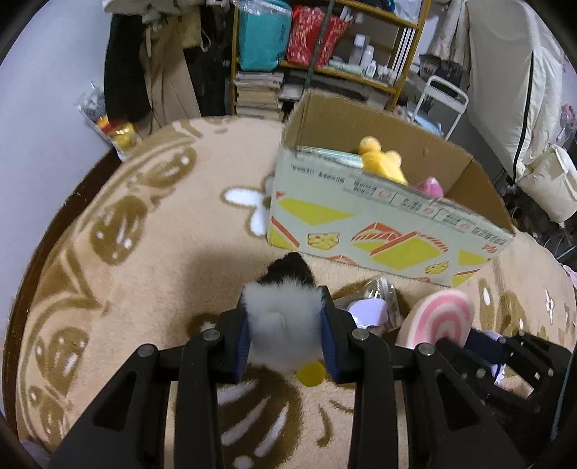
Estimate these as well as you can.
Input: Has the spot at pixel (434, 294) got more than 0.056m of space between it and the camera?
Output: Yes
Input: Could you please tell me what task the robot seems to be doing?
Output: The robot seems to be picking up soft toys, probably to put them in the box.
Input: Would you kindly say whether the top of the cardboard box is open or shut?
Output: It is open
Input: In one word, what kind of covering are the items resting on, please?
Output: Blanket
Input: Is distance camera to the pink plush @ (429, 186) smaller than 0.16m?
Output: No
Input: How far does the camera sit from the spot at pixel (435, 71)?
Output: ~0.489m
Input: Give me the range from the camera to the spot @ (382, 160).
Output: ~0.206m
